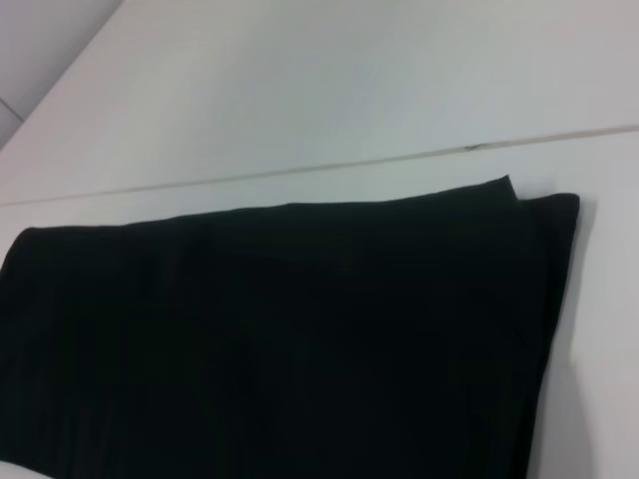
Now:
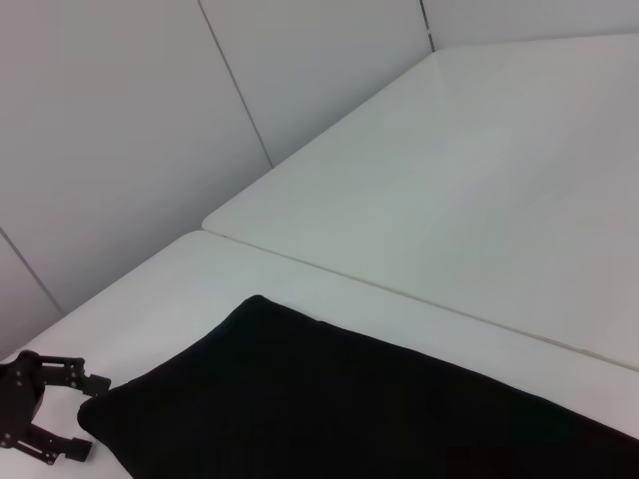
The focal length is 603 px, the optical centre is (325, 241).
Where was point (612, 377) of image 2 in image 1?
[346, 177]
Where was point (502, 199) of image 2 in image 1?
[238, 66]
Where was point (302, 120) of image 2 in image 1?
[37, 64]
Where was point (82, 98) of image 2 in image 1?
out of view
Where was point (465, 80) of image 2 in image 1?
out of view
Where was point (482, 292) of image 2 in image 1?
[233, 154]
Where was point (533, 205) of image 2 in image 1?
[265, 61]
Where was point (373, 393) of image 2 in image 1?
[148, 281]
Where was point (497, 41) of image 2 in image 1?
out of view
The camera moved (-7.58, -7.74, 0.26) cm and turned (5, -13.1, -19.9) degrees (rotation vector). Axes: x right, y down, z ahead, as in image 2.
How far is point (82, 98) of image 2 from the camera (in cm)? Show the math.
Same point in image 1: out of view, so can't triangulate
Depth by eye ≈ 81.8 cm
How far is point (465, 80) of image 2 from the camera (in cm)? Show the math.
Same point in image 1: out of view, so can't triangulate
Depth by eye ≈ 97.7 cm
